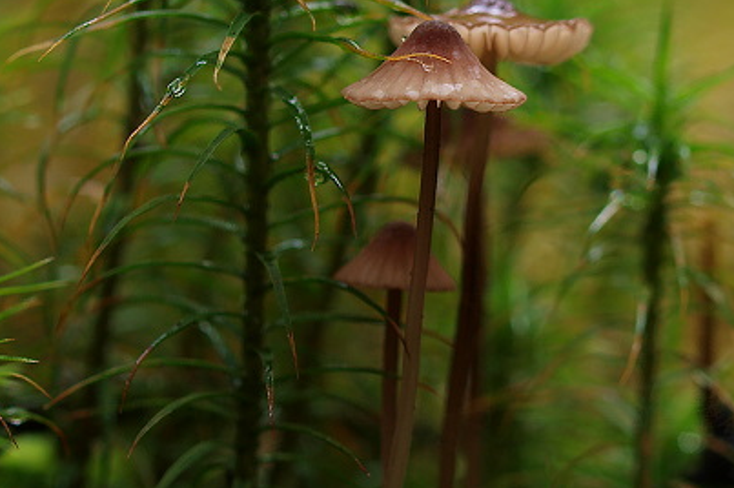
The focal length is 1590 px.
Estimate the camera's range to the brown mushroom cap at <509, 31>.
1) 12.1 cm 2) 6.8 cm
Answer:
1
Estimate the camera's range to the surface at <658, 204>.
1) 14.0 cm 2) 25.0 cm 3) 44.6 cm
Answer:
1
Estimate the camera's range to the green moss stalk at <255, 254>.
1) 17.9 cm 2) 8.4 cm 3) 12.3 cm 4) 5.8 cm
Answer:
3
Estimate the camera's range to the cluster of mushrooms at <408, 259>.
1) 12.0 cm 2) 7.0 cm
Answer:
1
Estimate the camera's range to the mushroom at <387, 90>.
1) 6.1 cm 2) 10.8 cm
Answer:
2
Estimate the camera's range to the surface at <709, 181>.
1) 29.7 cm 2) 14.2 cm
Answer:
2
